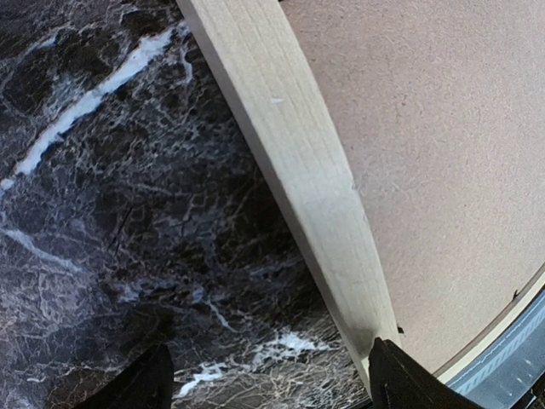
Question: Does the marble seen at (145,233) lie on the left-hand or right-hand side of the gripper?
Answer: left

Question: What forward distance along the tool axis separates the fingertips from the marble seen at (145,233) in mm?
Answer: around 16 mm

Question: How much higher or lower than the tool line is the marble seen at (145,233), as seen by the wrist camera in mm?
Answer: up by 42 mm

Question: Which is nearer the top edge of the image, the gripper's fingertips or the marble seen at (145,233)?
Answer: the marble seen at (145,233)

